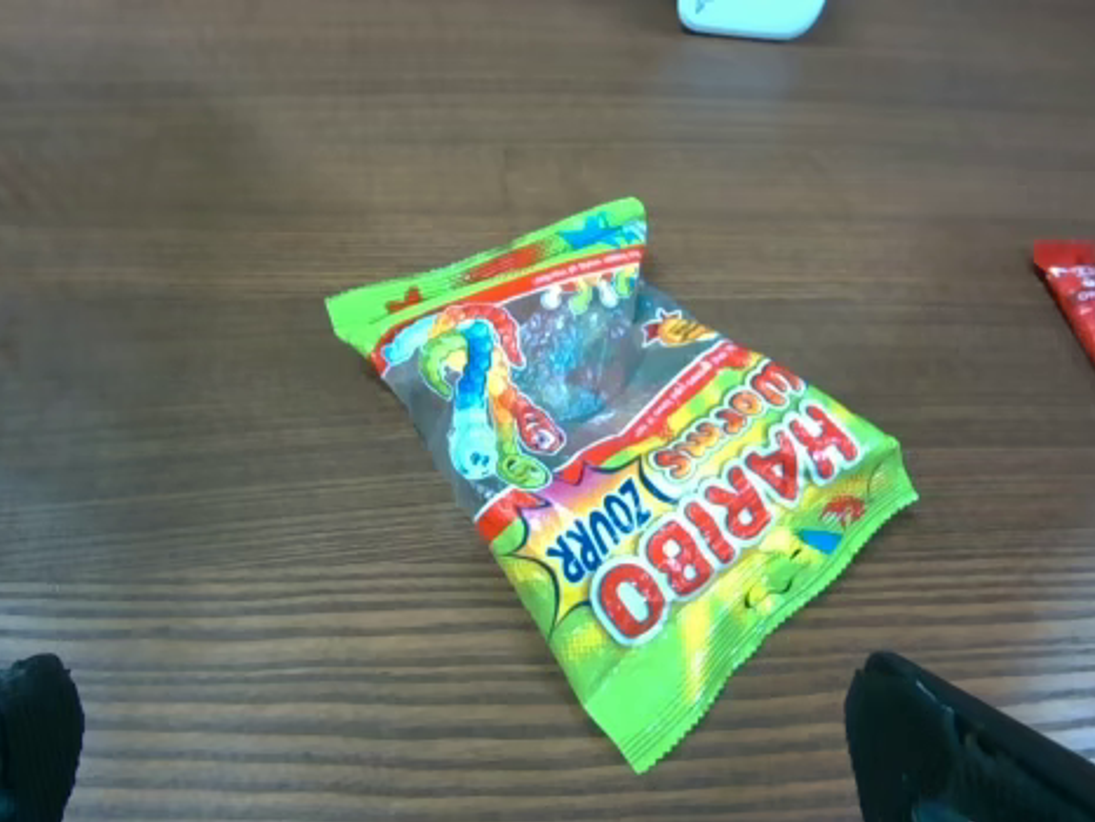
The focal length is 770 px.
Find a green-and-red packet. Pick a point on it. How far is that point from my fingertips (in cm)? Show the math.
Where the fingertips would meet: at (463, 694), depth ≈ 9.5 cm
Green-and-red packet: at (675, 484), depth ≈ 23.9 cm
Ahead = object depth − fingertip depth = 23.9 − 9.5 = 14.4 cm
Right of the fingertips ≈ 6.5 cm
Down from the fingertips ≈ -1.5 cm
Total distance = √(ahead² + right² + down²) = √(14.4² + 6.5² + (-1.5)²) = 15.9 cm
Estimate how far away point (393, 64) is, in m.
0.409
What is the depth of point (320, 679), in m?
0.225
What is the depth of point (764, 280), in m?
0.341
